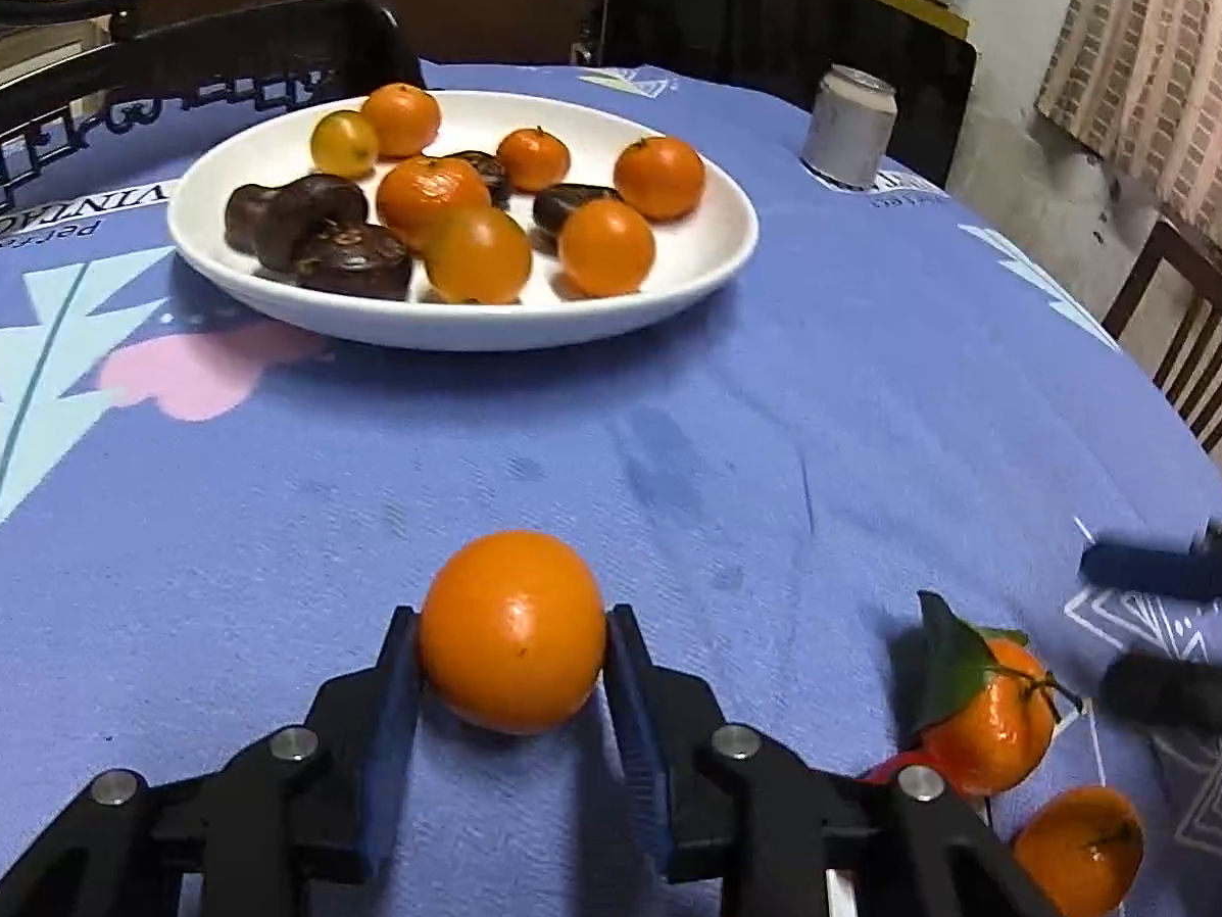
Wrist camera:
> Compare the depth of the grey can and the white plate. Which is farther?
The grey can.
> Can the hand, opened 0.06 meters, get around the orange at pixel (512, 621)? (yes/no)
Yes.
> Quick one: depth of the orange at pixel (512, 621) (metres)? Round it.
0.10 meters.
